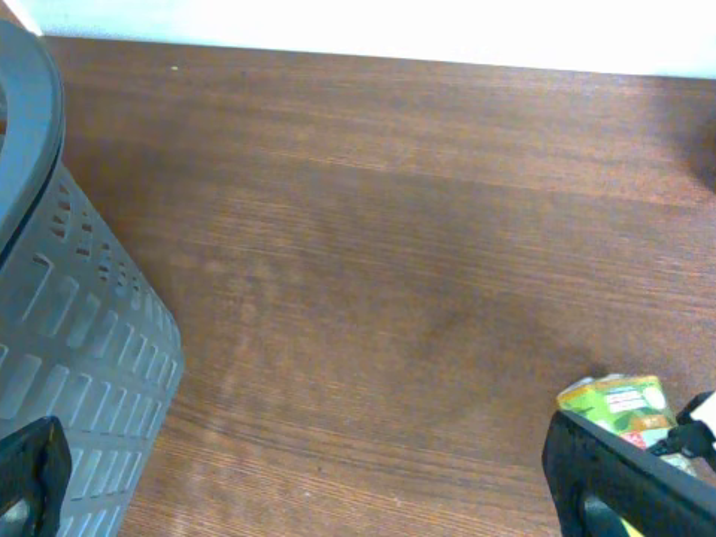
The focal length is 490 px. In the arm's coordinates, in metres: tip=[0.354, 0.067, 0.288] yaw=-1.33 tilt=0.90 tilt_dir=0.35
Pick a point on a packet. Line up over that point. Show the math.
Packet: at (615, 403)
Spot straight below the gripper: (360, 483)
Error right in the image ≈ 0.172 m
Error up in the image ≈ 0.048 m
Image right, in the arm's axes = (cos(yaw), sin(yaw)) = (cos(-1.33), sin(-1.33)) = (0.238, -0.971)
Image up, in the arm's axes = (-sin(yaw), cos(yaw)) = (0.971, 0.238)
Move = error right · image right + error up · image up = 0.172 · (0.238, -0.971) + 0.048 · (0.971, 0.238) = (0.088, -0.156) m
Goal = tip + move = (0.354, 0.067) + (0.088, -0.156) = (0.442, -0.089) m
Distance to move = √(0.088² + (-0.156)²) = 0.179 m
Already lined up (within 0.02 m)? 0.179 ≥ 0.02, so no
